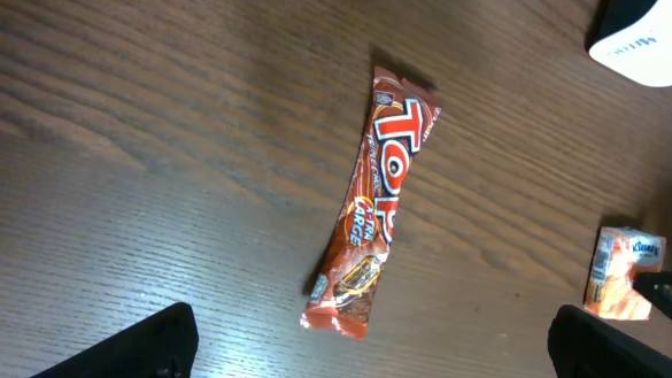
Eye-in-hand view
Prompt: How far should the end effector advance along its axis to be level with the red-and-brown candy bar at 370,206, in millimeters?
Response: approx. 142 millimeters

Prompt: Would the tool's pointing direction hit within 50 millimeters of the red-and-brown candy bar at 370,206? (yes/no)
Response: yes

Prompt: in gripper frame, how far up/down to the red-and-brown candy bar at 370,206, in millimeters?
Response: down: 40 millimeters

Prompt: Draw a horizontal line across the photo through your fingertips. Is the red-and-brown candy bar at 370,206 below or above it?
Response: above

